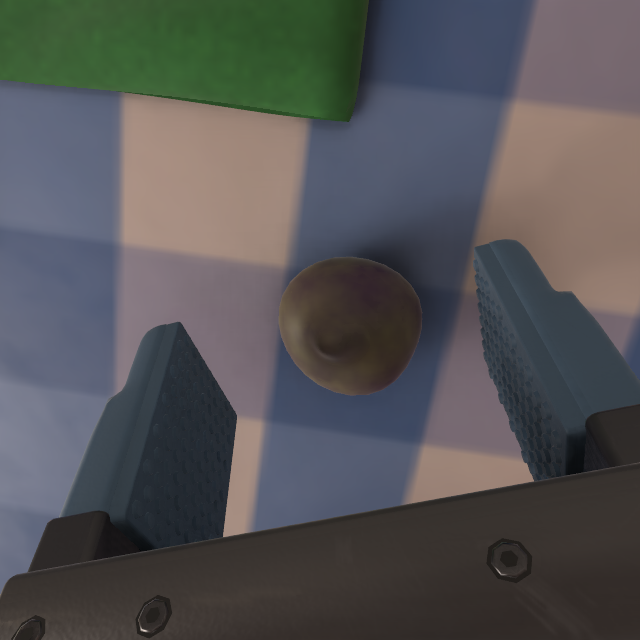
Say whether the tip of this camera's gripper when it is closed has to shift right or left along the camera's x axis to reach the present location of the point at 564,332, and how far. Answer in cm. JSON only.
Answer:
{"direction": "right", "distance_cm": 3.6}

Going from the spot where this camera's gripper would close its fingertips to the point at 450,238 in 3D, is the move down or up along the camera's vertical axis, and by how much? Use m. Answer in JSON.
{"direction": "up", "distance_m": 0.032}

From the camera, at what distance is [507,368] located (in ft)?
0.34

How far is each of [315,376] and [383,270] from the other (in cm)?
3.7

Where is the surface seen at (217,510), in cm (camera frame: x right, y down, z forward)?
(-2.4, 4.4, 11.9)

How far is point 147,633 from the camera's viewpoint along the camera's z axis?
62 millimetres

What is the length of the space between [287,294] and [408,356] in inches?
1.58

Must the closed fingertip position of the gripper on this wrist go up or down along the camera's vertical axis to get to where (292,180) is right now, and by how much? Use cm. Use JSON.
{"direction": "up", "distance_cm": 5.0}

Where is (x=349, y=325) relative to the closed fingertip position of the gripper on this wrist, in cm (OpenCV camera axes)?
(0.3, -0.4, 0.6)

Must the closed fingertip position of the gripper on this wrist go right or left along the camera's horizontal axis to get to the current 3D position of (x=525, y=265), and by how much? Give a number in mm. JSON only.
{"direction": "right", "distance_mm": 36}

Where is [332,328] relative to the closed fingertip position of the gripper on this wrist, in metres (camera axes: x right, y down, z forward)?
(-0.002, -0.003, 0.003)

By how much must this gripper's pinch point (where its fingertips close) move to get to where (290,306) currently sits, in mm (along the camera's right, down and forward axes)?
(-14, -9, 17)

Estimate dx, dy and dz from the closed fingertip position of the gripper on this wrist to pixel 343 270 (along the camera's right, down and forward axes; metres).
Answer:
(0.002, -0.020, 0.016)

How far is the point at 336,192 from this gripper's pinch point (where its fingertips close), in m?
0.06

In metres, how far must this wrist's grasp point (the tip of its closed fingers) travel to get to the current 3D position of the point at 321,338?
0.005

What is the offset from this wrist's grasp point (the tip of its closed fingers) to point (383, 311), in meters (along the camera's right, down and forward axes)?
(0.013, -0.008, 0.011)

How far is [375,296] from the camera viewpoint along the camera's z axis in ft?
0.47

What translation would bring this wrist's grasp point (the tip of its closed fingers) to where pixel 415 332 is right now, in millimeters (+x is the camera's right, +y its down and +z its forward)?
(23, -2, 18)

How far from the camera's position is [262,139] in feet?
0.52

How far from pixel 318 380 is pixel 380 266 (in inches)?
1.53
